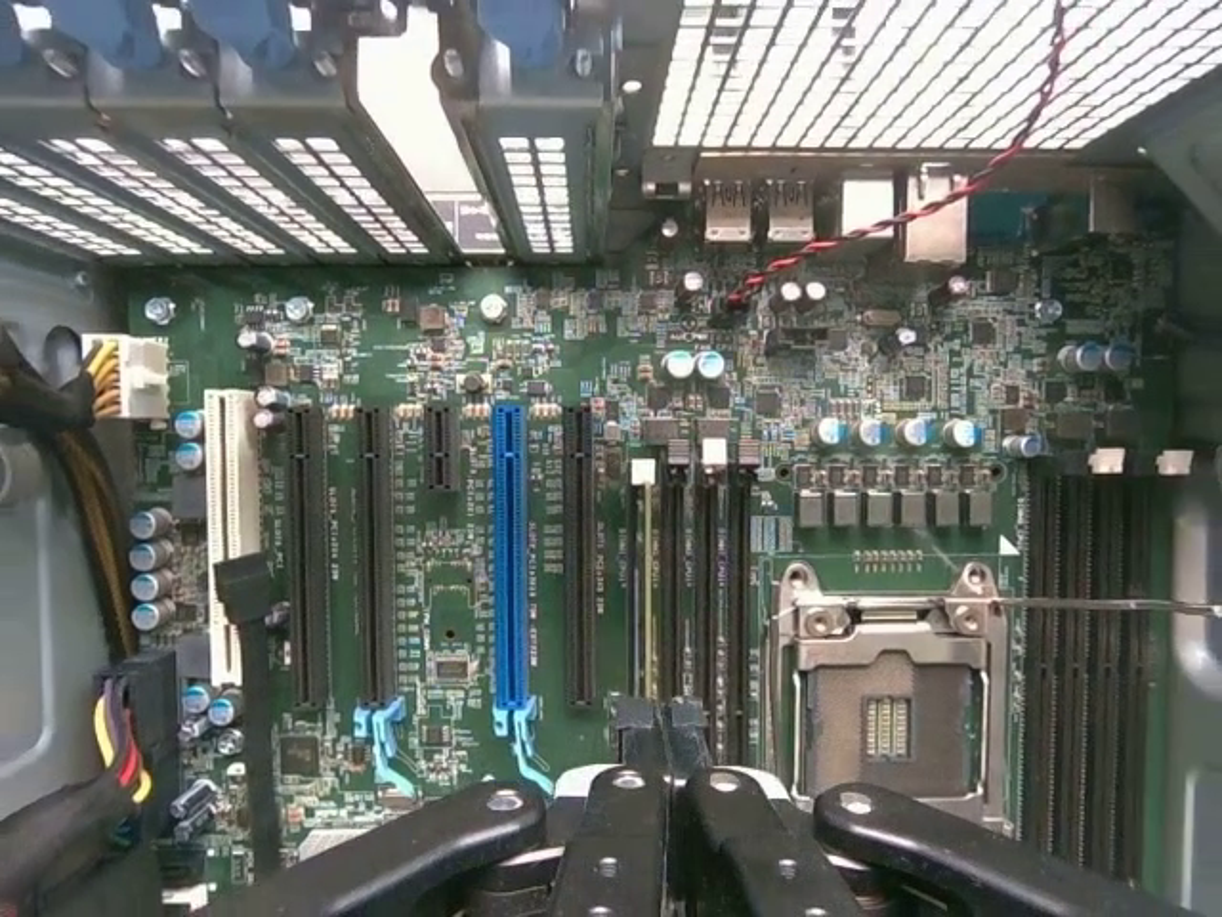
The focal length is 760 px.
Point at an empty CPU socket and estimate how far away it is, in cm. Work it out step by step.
Location: (888, 715)
Edges: (791, 694), (1005, 694)
Size in pixels = 1005 - 791 = 214 px
Physical size: about 6.9 cm
Depth = focal length * physical size / size in pixels = 760 * 6.9 / 214 = 24.5 cm
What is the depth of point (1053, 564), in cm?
23.2
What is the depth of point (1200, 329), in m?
0.23
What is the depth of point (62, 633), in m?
0.21
